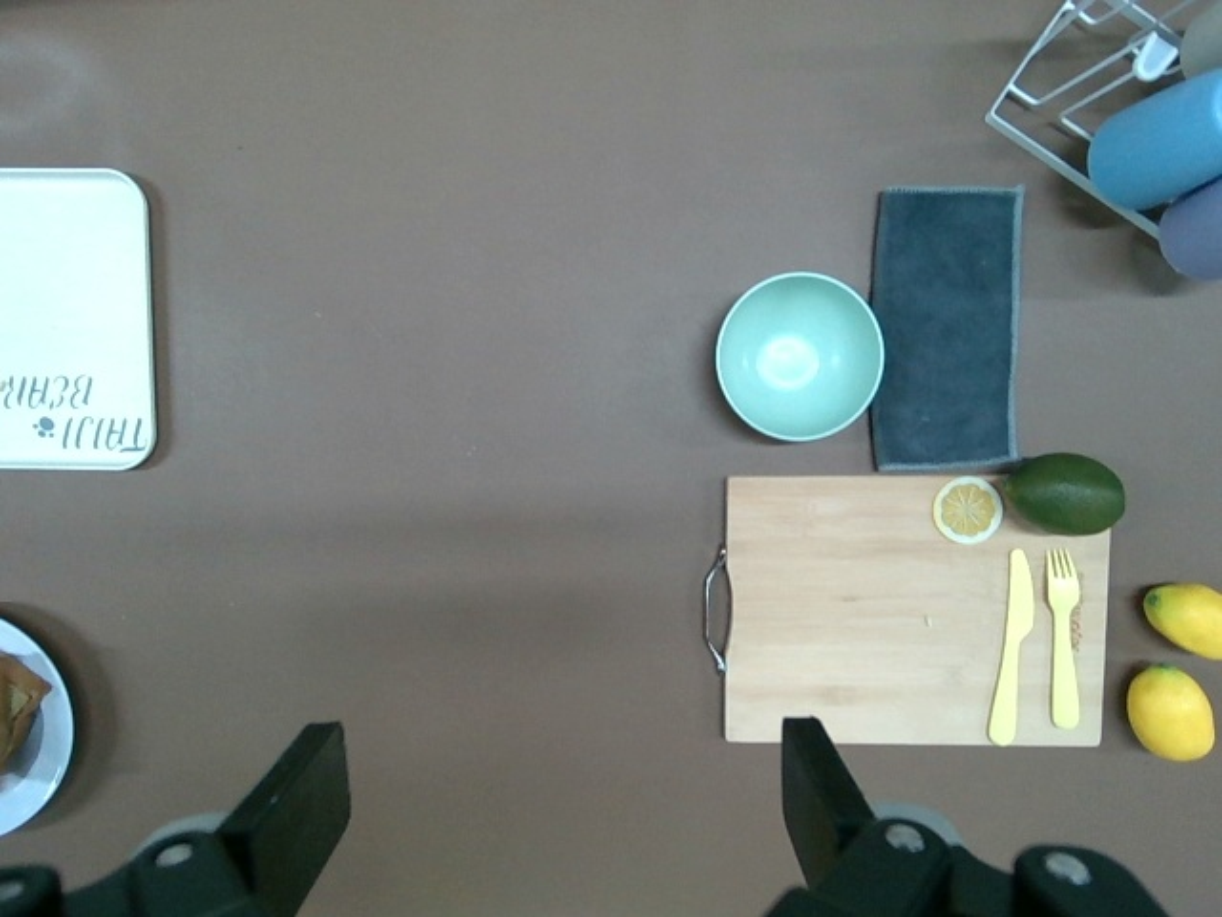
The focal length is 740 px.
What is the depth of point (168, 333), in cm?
65.9
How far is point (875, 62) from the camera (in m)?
0.619
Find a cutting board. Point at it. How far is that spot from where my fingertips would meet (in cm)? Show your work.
Where the fingertips would meet: at (566, 730), depth ≈ 16.4 cm
Cutting board: at (860, 614), depth ≈ 64.1 cm
Forward = object depth − fingertip depth = 64.1 − 16.4 = 47.7 cm
Right of the fingertips ≈ 22.4 cm
Down from the fingertips ≈ 7.3 cm
Straight-line distance = √(forward² + right² + down²) = √(47.7² + 22.4² + 7.3²) = 53.2 cm
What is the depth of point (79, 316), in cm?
65.8
